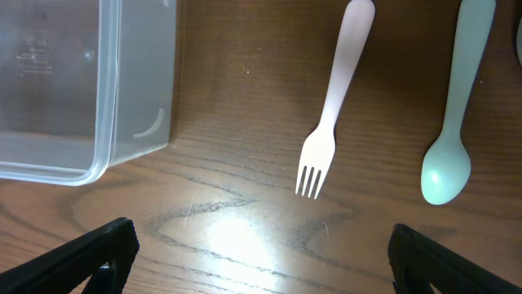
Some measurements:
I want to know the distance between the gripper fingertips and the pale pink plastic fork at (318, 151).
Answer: 13.7 cm
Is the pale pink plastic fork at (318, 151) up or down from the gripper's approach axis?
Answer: down
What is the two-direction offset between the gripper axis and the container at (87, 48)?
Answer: 15.8 cm left, 5.2 cm up
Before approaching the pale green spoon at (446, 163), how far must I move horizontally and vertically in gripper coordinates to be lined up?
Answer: 14.2 cm right, 2.4 cm down
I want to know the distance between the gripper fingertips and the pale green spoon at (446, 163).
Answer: 17.8 cm
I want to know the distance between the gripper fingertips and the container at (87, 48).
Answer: 24.7 cm
